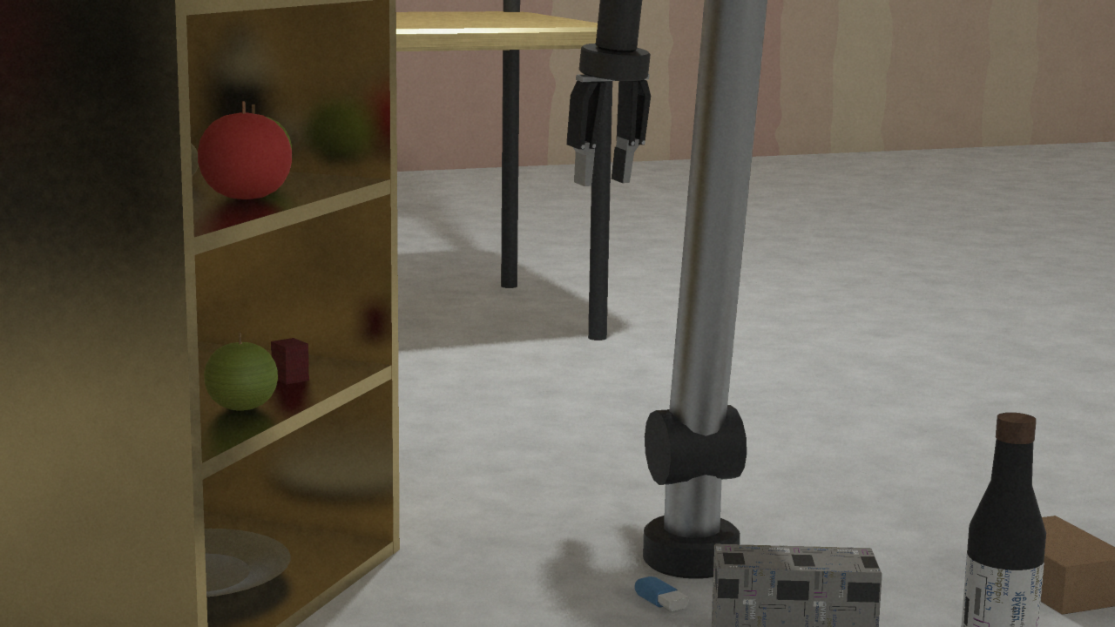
> depth from camera for the block at pixel (291, 360)
Give it in m.
~1.52 m
> If you measured from the camera, would point (506, 109) or the plug at pixel (660, 593) be closer?
the plug at pixel (660, 593)
> For this image, determine the depth of point (185, 310). Give it in m.
~1.26 m
> Out of the bottle at pixel (1006, 535) and point (405, 461), which one is the farther away?
point (405, 461)
> How far does point (526, 391) lie from the point of view of this shot, in m?
~2.21 m
> how far past point (128, 472) is point (217, 539), depth-wise
Give it in m.
~0.29 m
